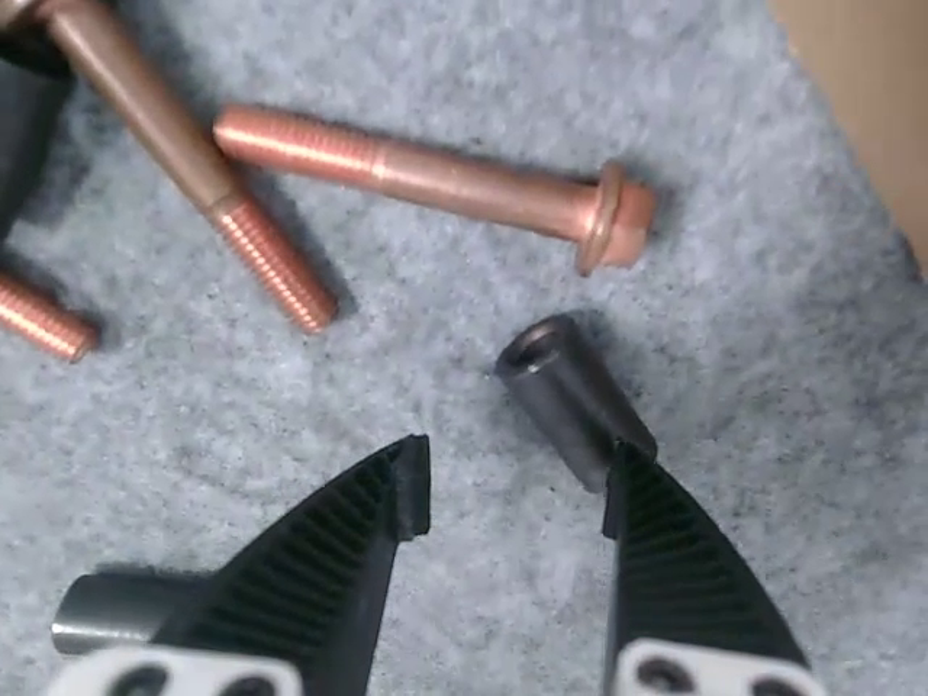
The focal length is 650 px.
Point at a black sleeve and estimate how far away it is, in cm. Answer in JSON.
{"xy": [567, 399], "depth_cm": 12.2}
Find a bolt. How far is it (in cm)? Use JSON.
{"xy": [434, 176], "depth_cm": 11.2}
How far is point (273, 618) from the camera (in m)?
0.083
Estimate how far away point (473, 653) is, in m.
0.172
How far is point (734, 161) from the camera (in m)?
0.120
